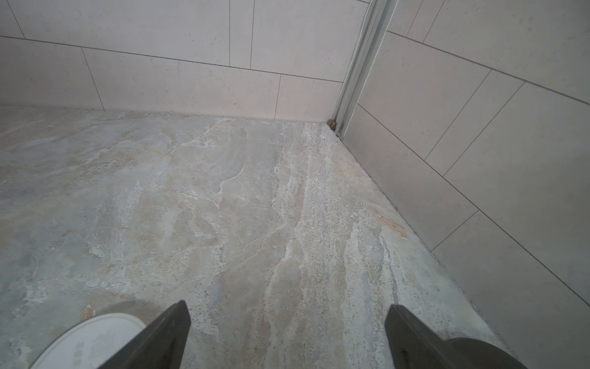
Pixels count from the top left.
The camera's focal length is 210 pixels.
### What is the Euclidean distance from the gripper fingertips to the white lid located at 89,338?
14.7 centimetres

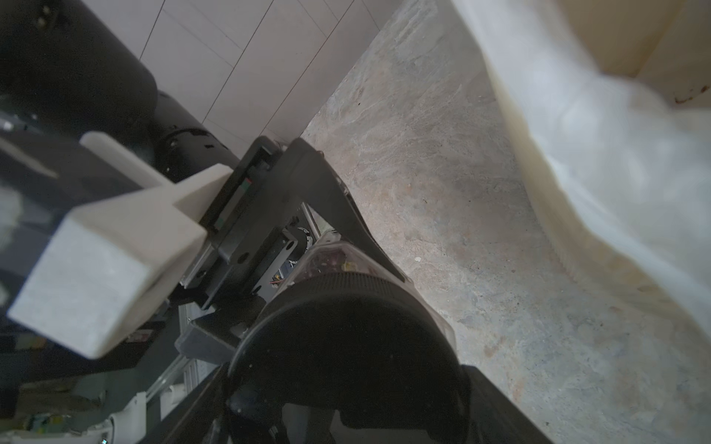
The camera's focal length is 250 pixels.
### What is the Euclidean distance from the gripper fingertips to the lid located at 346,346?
2.5 centimetres

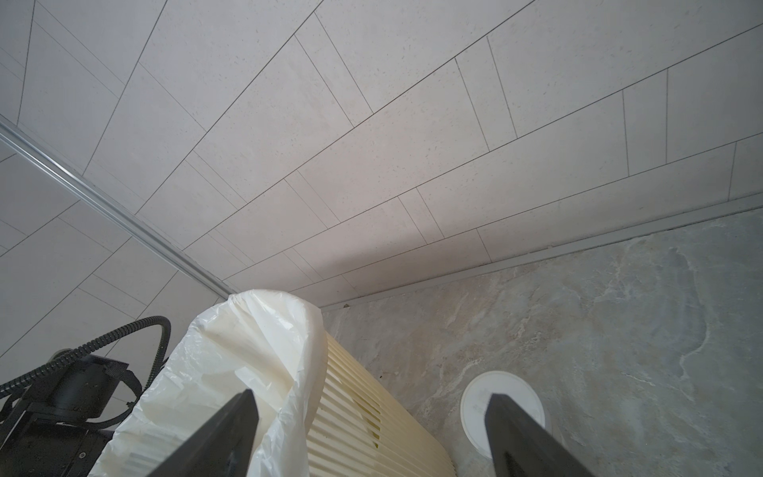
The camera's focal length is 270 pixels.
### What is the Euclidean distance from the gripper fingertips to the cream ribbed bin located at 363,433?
13.8 centimetres

